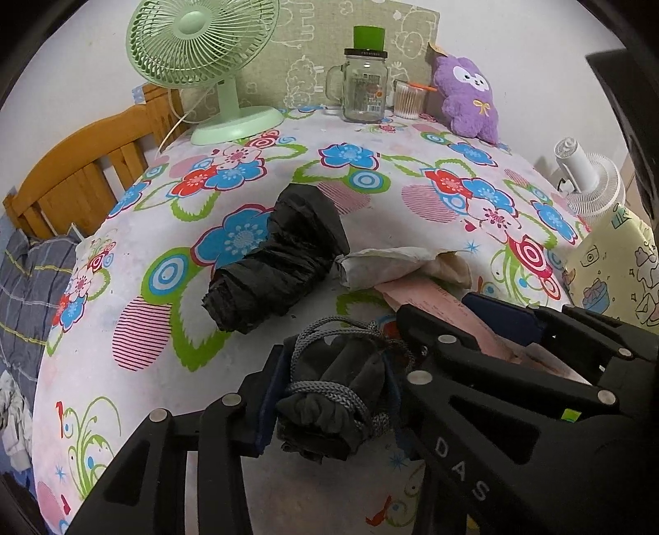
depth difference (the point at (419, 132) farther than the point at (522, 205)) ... 11.8 centimeters.
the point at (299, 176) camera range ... 24.1 centimeters.
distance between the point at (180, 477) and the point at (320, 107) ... 58.2 centimeters.
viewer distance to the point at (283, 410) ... 8.3 centimeters.
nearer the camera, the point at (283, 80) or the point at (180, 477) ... The point at (180, 477).
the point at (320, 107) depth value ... 43.5 centimeters.
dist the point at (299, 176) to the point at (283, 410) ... 22.4 centimeters.
